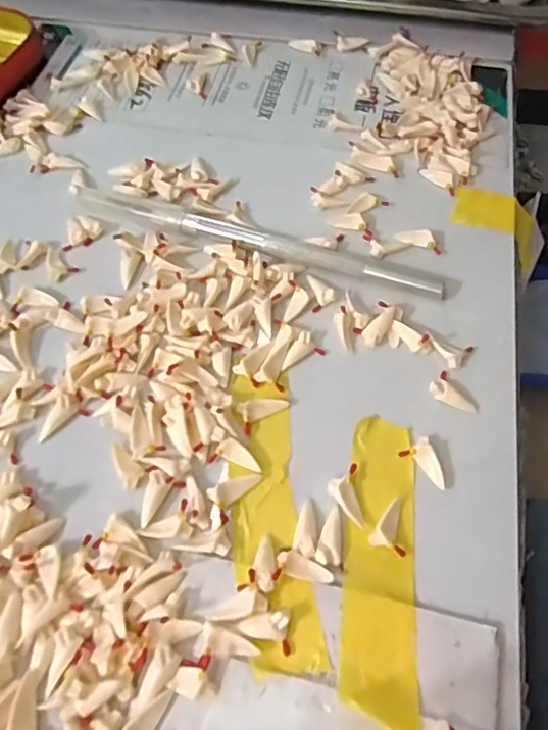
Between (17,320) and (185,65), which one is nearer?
(17,320)

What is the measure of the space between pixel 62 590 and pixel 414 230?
167mm

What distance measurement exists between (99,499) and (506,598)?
123 millimetres

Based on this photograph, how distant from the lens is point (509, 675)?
0.16 meters

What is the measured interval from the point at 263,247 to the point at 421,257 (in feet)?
0.20

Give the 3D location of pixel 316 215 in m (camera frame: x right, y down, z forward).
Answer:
(0.018, -0.063, 0.232)

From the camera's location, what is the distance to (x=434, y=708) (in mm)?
155

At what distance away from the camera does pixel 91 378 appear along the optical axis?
0.20 m

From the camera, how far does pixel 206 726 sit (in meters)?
0.16

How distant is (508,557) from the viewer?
0.568 feet

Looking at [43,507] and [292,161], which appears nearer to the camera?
[43,507]

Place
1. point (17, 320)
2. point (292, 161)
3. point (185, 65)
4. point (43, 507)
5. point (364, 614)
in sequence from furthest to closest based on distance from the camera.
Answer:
point (185, 65) → point (292, 161) → point (17, 320) → point (43, 507) → point (364, 614)

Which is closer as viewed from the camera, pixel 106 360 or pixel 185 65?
pixel 106 360

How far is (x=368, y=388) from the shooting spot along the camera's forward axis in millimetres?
197

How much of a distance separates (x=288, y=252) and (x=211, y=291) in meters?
0.03

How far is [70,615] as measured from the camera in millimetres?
172

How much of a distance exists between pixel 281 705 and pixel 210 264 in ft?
0.46

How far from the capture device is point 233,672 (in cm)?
16.2

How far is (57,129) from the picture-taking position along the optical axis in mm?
262

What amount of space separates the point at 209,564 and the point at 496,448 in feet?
0.31

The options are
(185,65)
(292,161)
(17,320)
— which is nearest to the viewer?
(17,320)

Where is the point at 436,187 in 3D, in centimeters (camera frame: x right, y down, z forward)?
(6.9, -7.6, 23.2)

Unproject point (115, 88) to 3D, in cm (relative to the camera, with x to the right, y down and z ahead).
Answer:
(-7.7, -13.7, 27.4)
